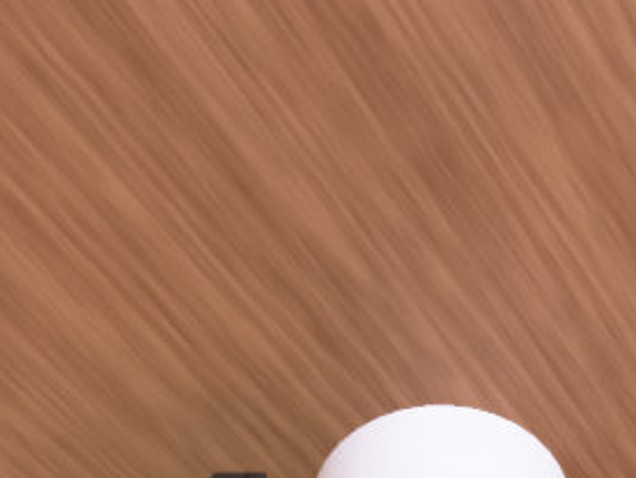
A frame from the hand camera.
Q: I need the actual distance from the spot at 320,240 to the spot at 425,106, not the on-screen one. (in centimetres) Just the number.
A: 4.3
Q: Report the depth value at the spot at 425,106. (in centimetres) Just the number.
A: 18.7
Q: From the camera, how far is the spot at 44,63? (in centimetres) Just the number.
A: 19.8
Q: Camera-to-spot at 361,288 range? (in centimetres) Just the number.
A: 20.9
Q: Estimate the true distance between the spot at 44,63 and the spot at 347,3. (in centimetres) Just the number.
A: 7.1
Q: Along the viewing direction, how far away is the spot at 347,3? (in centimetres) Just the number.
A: 18.0
